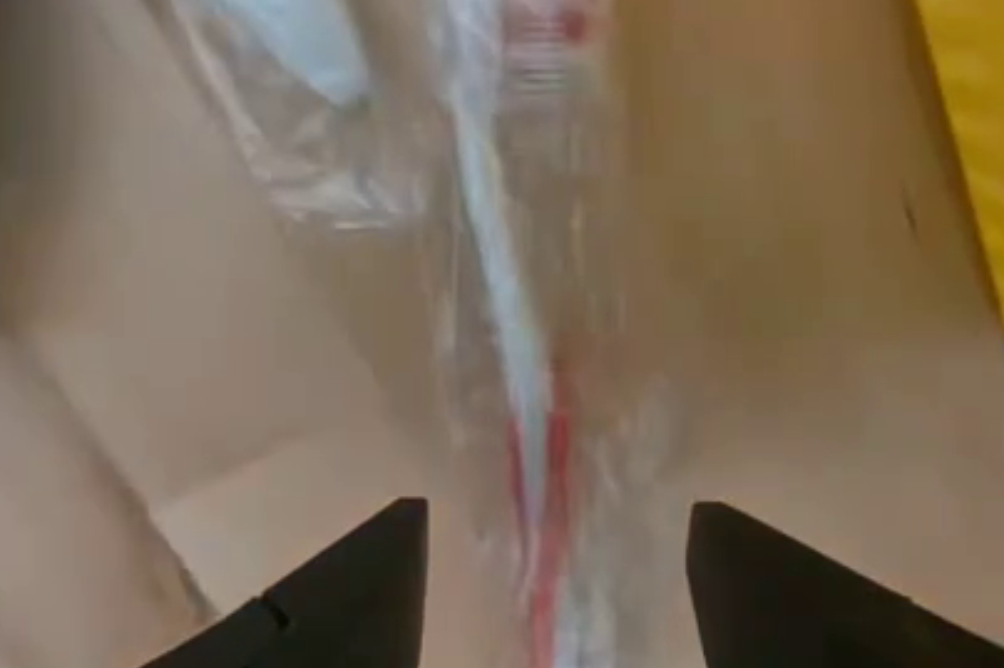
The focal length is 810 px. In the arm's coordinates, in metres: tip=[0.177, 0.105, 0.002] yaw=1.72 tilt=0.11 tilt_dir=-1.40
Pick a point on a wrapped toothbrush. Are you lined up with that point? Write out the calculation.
Wrapped toothbrush: pixel (543, 478)
Going straight down, the gripper lands at: (579, 478)
Gap right in the picture ≈ -0.005 m
Gap up in the picture ≈ 0.000 m
Picture right, in the arm's axes = (cos(yaw), sin(yaw)) = (cos(1.72), sin(1.72)) = (-0.149, 0.989)
Picture up, in the arm's axes = (-sin(yaw), cos(yaw)) = (-0.989, -0.149)
Move = gap right × picture right + gap up × picture up = -0.005 × (-0.149, 0.989) + 0.000 × (-0.989, -0.149) = (0.001, -0.005) m
New position = tip + move = (0.177, 0.105) + (0.001, -0.005) = (0.178, 0.100) m
Length of the move = √(0.001² + (-0.005)²) = 0.005 m
Lined up (within 0.02 m)? 0.005 < 0.02, so yes
